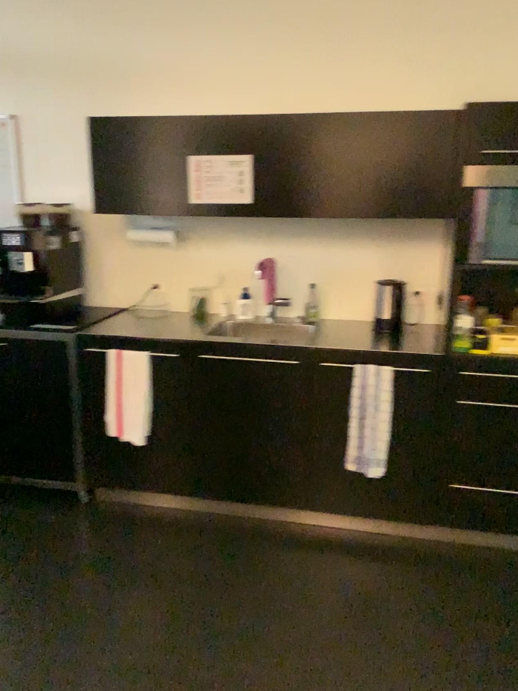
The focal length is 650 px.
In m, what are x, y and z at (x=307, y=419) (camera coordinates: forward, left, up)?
(2.89, -0.21, -0.33)

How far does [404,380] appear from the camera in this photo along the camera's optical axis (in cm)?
277

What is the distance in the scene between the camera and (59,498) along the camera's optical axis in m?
3.27

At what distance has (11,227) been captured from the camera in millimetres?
3572

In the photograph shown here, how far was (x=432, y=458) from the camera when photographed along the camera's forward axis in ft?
9.29

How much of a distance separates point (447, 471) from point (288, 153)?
157cm

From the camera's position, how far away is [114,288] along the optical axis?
3.58 metres

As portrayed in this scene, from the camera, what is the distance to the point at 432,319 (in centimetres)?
325

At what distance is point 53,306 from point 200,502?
1.27 meters

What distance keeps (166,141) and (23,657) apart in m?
2.18

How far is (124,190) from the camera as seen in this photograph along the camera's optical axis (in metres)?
3.06

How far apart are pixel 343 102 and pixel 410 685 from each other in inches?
97.9

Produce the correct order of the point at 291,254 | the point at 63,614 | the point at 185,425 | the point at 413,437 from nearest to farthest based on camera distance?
the point at 63,614 < the point at 413,437 < the point at 185,425 < the point at 291,254

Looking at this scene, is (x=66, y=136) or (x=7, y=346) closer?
(x=7, y=346)

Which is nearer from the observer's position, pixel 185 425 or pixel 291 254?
pixel 185 425

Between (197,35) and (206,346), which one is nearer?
(206,346)

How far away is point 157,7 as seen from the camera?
317cm

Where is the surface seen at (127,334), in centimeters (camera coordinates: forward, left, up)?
(315, 64, 6)

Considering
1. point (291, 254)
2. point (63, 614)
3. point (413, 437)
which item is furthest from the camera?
point (291, 254)

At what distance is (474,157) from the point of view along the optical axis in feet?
8.28

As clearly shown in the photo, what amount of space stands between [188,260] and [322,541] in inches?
62.4

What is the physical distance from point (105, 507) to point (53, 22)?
247cm

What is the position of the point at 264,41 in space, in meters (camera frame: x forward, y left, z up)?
(3.11, -0.03, 1.47)
